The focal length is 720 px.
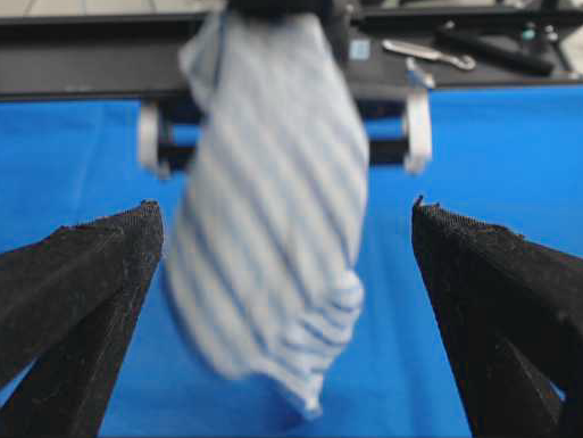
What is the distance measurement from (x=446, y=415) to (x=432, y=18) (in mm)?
549

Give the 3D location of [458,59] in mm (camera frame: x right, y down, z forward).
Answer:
(192, -183, 830)

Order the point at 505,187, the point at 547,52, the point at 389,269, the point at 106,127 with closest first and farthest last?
the point at 389,269 → the point at 505,187 → the point at 106,127 → the point at 547,52

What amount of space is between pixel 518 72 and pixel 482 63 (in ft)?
0.137

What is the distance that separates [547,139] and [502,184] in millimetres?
89

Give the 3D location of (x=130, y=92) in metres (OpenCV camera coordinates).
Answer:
(-0.174, -0.136, 0.773)

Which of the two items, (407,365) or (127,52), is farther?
(127,52)

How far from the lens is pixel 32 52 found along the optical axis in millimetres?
856

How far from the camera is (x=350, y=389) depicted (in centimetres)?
50.3

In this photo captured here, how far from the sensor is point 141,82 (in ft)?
2.634

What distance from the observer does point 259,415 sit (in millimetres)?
490

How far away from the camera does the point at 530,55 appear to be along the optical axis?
32.41 inches

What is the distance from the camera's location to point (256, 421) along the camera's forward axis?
487 mm

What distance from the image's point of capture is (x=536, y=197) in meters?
0.645

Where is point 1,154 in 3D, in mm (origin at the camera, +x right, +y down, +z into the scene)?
(-286, -64, 705)

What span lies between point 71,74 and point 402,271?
464mm

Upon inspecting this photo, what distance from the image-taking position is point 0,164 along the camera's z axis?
0.692 metres

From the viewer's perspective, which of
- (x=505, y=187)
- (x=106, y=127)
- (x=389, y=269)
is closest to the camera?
(x=389, y=269)

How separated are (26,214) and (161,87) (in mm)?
230

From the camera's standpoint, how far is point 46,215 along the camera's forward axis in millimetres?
640

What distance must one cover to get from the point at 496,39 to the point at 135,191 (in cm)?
47.8

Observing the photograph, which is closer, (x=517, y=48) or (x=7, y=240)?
(x=7, y=240)
